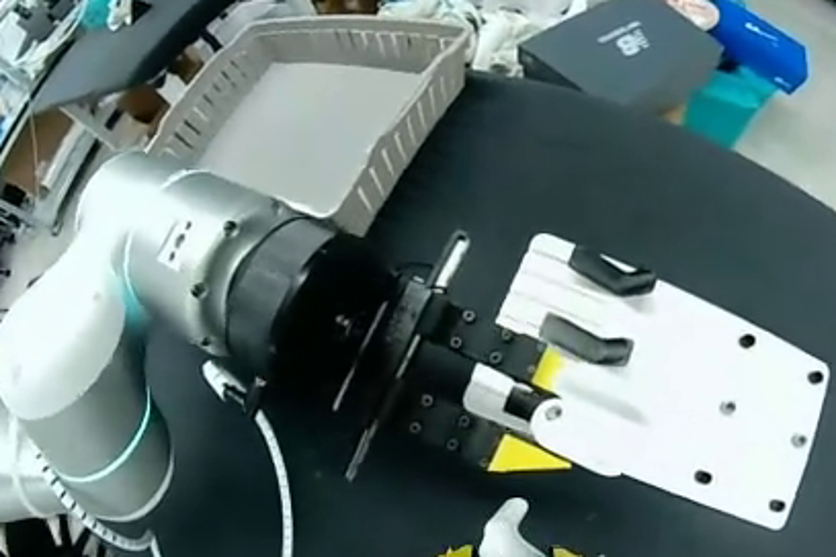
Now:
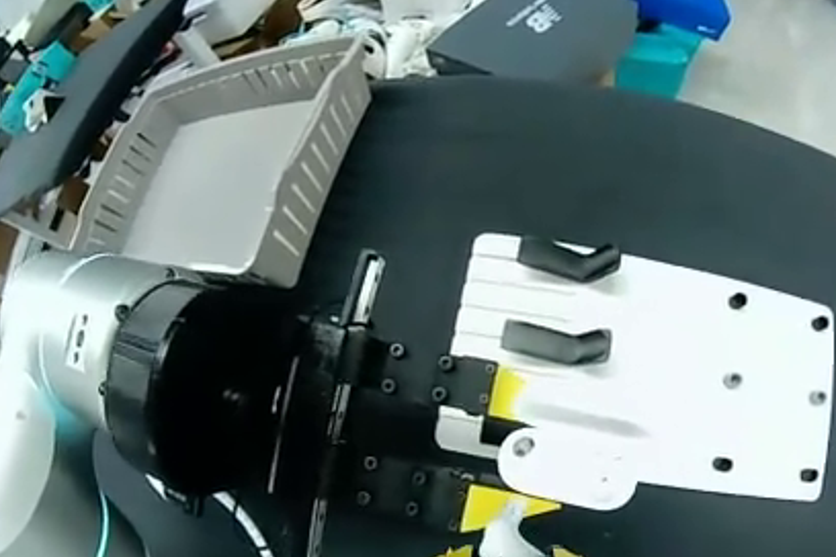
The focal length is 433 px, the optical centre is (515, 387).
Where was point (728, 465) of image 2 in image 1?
[707, 479]
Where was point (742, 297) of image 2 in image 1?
[751, 339]
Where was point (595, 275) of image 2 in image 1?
[630, 291]
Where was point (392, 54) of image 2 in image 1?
[483, 41]
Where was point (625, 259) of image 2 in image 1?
[659, 284]
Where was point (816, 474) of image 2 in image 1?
[783, 506]
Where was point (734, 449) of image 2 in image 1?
[716, 467]
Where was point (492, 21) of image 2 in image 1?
[585, 34]
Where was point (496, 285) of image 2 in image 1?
[544, 281]
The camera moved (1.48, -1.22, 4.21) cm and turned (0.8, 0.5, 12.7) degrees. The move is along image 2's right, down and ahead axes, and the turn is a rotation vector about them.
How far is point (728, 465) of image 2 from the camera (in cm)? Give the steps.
Same point in image 1: (707, 479)
Lens distortion: too large to triangulate
Estimated depth ≈ 27.4 cm
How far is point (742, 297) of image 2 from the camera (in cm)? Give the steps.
Same point in image 1: (751, 339)
Lens distortion: too large to triangulate
Estimated depth ≈ 28.2 cm
